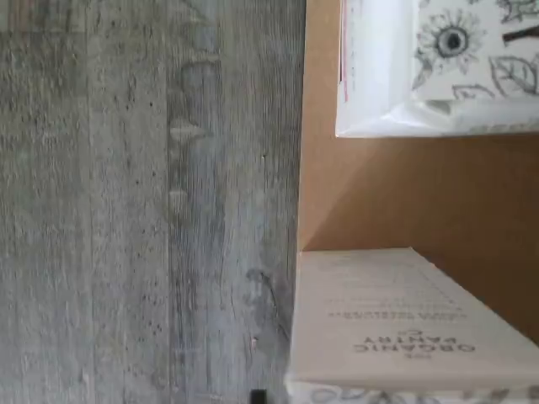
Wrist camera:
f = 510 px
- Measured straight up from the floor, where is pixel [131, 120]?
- roughly 0.0 inches
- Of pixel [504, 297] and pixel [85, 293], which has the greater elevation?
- pixel [504, 297]
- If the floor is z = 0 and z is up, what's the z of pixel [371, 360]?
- roughly 9.6 inches
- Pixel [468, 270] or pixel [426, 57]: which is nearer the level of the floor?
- pixel [468, 270]
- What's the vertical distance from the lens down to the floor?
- roughly 14.3 inches
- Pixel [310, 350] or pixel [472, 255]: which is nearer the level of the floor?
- pixel [472, 255]
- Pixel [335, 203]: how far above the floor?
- roughly 2.9 inches
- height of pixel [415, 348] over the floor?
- roughly 9.3 inches
